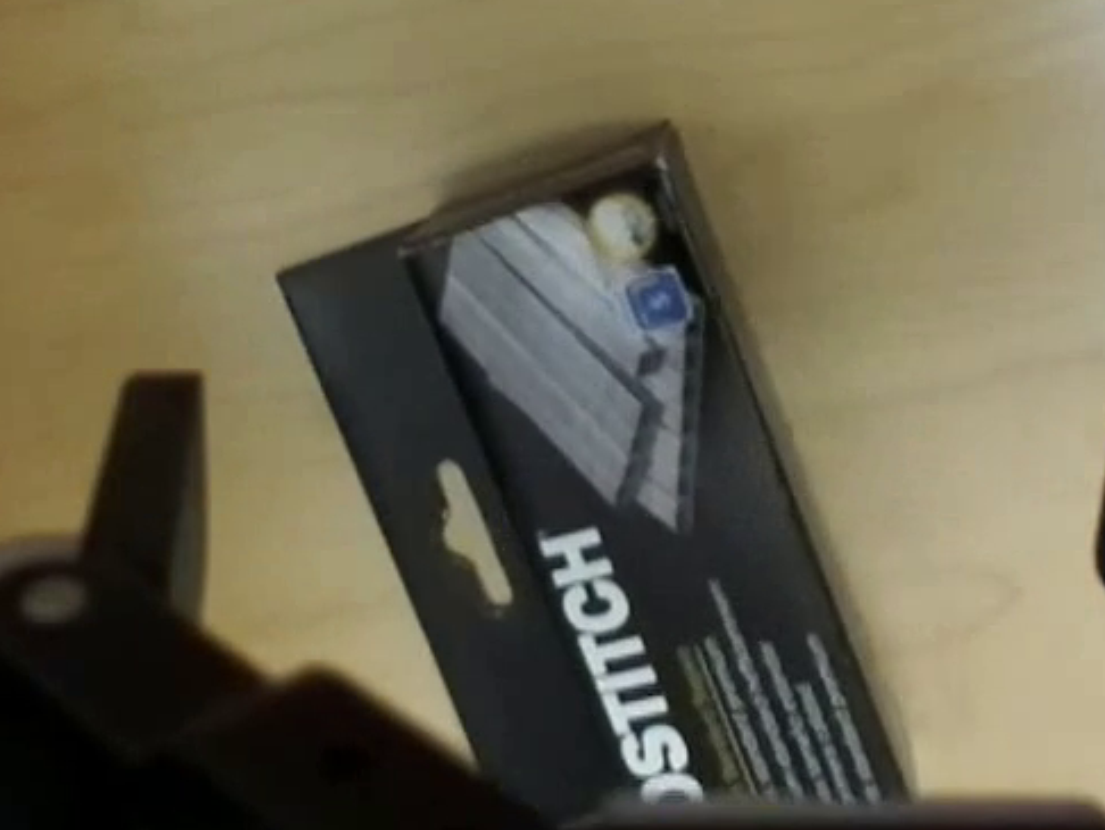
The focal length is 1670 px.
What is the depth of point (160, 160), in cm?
28.4
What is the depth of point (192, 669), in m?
0.107
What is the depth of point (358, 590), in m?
0.295
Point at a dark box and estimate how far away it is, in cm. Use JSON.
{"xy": [592, 492], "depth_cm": 26.6}
